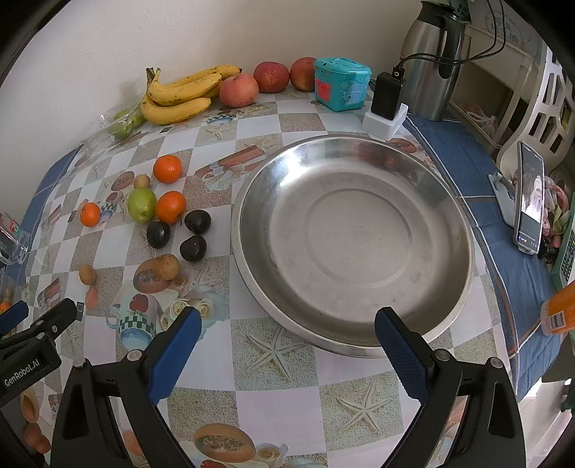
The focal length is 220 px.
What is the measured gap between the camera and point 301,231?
0.696 feet

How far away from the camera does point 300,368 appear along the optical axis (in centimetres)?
15.5

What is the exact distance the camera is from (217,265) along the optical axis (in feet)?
0.66

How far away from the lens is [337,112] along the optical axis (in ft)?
1.05

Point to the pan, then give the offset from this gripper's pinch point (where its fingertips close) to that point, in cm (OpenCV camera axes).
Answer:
(352, 238), offset (6.3, -4.6, 7.8)

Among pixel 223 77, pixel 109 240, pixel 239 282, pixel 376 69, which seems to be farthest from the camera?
pixel 376 69

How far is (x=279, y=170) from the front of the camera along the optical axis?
0.737ft

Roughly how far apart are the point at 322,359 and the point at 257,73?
1.556ft

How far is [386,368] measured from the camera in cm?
14.9

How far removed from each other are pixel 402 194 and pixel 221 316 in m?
0.23

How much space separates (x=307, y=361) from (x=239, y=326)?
63mm

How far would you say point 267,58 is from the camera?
359 mm

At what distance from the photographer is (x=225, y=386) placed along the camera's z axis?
0.488ft

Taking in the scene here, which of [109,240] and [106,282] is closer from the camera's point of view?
[106,282]

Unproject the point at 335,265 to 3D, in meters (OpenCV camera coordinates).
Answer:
(0.044, 0.016, 0.195)

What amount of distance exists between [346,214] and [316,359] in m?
0.14

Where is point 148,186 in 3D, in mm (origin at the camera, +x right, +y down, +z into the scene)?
(-190, -84, 253)

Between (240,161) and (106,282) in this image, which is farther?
(240,161)
